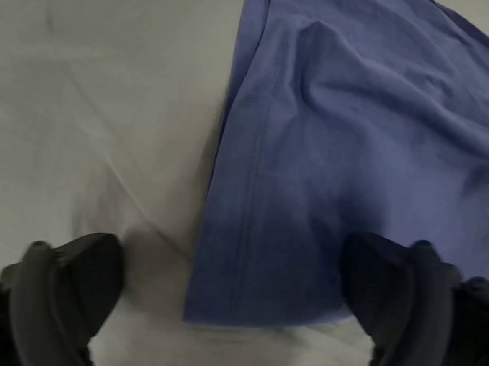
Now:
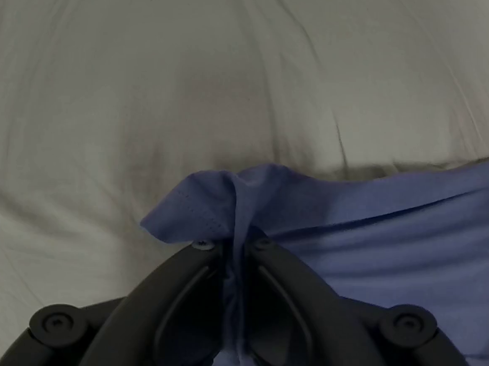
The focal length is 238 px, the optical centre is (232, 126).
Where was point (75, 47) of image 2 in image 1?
out of view
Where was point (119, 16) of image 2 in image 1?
out of view
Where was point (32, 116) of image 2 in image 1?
[139, 4]
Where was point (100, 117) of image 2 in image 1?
[211, 9]
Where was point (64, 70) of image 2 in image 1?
out of view
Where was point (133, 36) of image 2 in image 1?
out of view
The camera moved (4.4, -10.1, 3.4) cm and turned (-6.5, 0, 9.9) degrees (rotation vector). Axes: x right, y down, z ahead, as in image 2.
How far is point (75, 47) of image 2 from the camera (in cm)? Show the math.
In image 1: out of view, so can't triangulate
Depth by eye ~ 15.1 cm
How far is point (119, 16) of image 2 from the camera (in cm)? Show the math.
In image 1: out of view, so can't triangulate
Depth by eye ~ 16.0 cm
